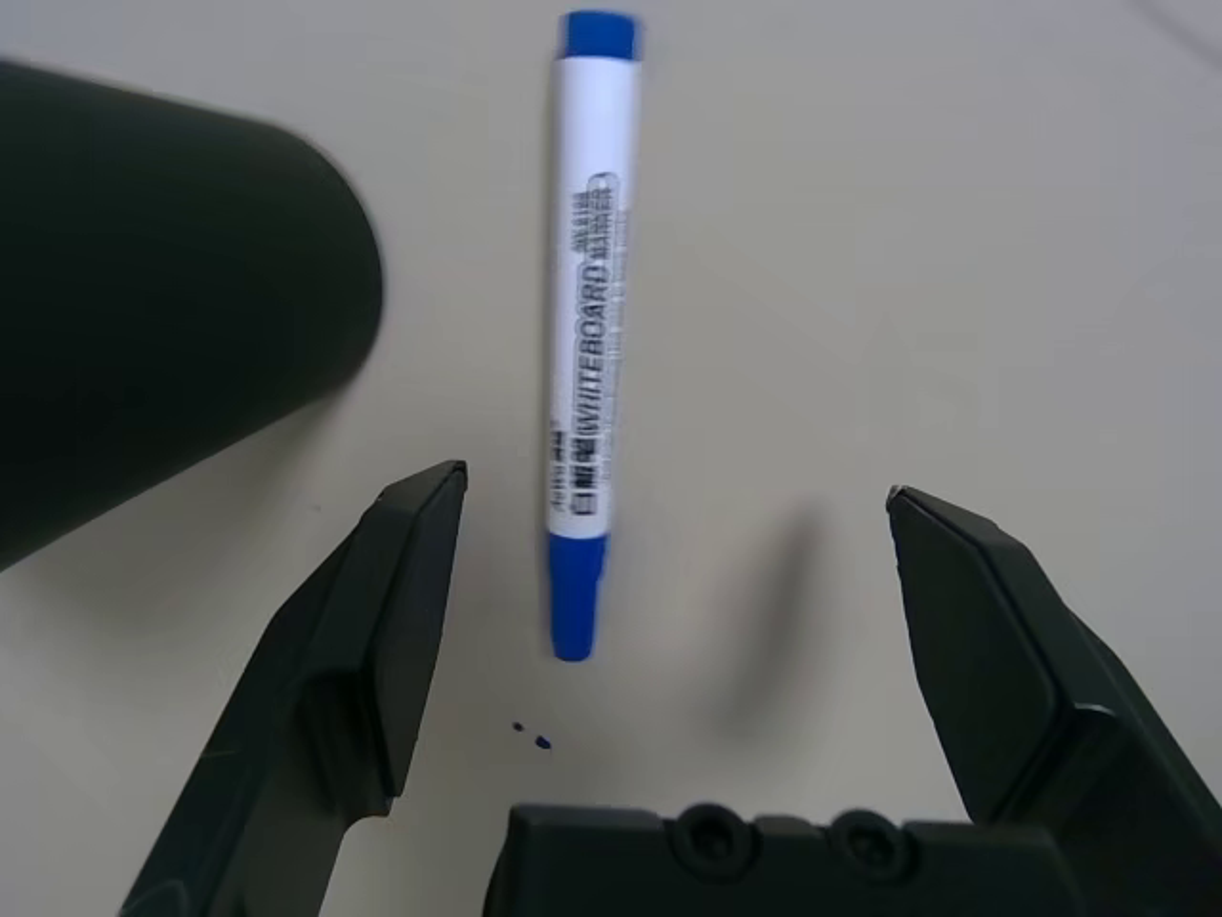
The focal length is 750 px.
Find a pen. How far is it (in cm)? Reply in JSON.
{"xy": [585, 392], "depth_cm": 15.1}
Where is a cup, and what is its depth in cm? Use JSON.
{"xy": [155, 287], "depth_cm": 9.5}
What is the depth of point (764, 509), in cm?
16.2
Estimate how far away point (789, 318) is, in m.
0.148
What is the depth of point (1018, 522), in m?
0.150
